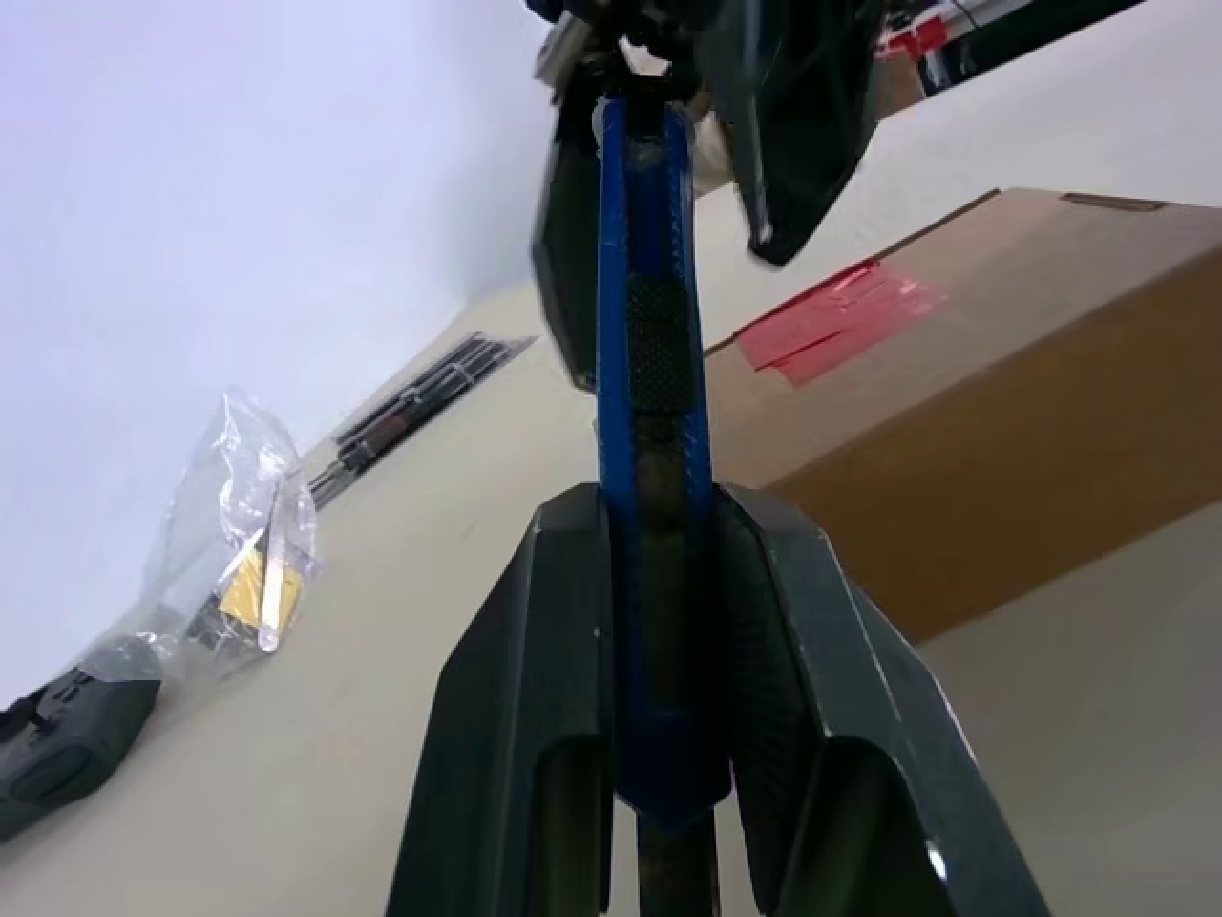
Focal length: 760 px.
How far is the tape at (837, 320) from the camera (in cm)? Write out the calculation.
Actual size ≈ 5.3 cm
Endpoints: (755, 366), (912, 280)
Apparent size = √((912 − 755)² + (366 − 280)²) = 179 px
Depth = focal length × actual size / apparent size = 760 × 5.3 / 179 = 22.5 cm
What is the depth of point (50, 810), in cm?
37.5
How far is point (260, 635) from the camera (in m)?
0.415
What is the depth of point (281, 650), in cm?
41.3
